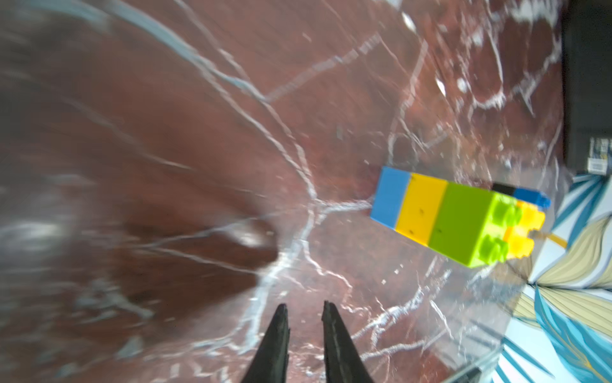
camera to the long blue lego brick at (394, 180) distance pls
12.6 centimetres
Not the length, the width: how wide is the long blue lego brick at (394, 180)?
1.7 centimetres
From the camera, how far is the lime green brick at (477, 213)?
9.1 centimetres
